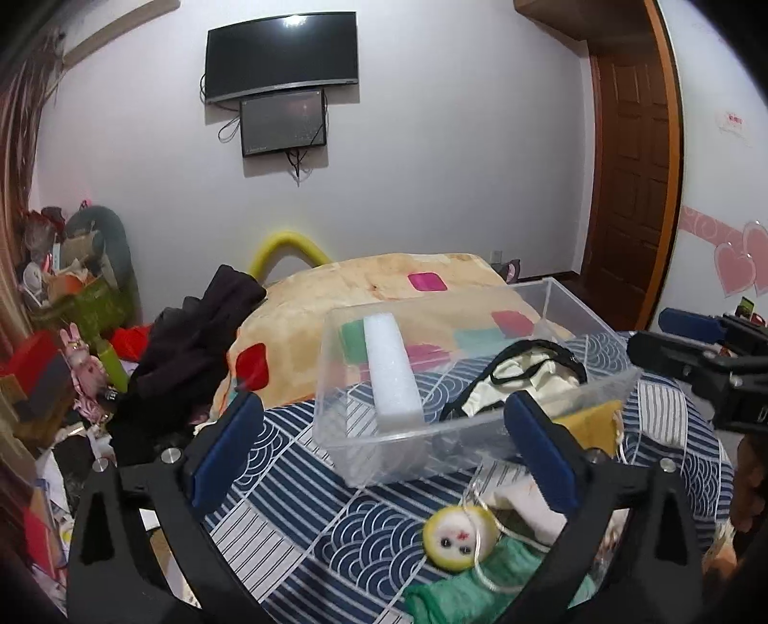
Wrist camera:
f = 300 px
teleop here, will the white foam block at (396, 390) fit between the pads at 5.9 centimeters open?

yes

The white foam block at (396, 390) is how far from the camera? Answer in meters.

0.18 meters

